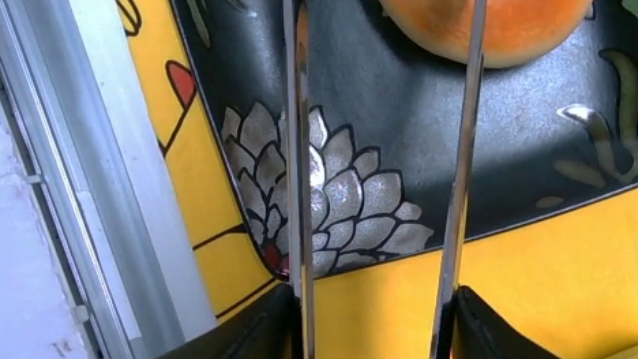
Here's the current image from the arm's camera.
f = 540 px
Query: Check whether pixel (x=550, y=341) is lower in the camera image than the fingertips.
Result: Yes.
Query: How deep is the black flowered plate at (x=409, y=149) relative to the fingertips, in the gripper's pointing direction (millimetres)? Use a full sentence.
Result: For the fingertips to be even with the black flowered plate at (x=409, y=149), the arm must advance 93 mm.
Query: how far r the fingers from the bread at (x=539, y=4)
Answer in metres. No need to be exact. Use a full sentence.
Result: The distance separating the bread at (x=539, y=4) from the fingertips is 0.12 m.
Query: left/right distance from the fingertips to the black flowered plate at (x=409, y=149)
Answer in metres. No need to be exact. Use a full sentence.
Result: The horizontal offset in the image from the tool tip to the black flowered plate at (x=409, y=149) is 0.01 m right.
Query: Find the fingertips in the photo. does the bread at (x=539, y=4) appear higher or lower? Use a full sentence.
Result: The bread at (x=539, y=4) is higher in the photo.
